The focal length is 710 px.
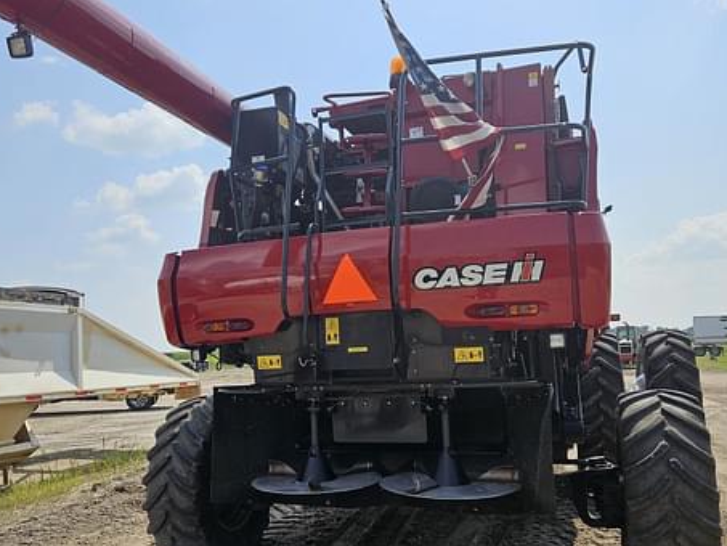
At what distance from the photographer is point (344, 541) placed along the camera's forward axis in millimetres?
4940

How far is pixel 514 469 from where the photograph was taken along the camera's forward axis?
3.67 m

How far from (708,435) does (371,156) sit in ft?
10.5

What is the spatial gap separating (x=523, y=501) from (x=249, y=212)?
2417mm

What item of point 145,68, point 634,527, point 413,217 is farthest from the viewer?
point 145,68

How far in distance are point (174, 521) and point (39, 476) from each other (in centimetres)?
513

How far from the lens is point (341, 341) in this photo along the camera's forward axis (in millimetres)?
3936

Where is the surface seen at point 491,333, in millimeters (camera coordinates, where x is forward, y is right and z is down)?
(3714, 668, 316)

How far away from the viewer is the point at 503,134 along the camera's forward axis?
4051 mm

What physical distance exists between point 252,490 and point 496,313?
1751 mm

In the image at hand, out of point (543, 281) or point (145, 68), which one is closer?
point (543, 281)

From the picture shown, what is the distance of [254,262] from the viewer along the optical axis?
3.98 metres

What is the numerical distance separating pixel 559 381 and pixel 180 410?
2415 mm

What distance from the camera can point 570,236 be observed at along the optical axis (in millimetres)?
3433

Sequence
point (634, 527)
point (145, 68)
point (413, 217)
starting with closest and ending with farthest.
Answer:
1. point (634, 527)
2. point (413, 217)
3. point (145, 68)

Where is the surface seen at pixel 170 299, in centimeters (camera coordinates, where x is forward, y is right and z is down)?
(416, -114, 16)

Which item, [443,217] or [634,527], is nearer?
[634,527]

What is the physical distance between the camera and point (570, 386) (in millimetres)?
4299

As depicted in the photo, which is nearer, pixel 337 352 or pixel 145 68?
pixel 337 352

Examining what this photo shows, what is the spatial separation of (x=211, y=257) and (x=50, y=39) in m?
2.13

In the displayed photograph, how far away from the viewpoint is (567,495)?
238 inches

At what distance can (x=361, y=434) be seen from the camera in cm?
399

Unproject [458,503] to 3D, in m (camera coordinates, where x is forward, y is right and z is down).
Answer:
(3.50, 0.47, 1.15)
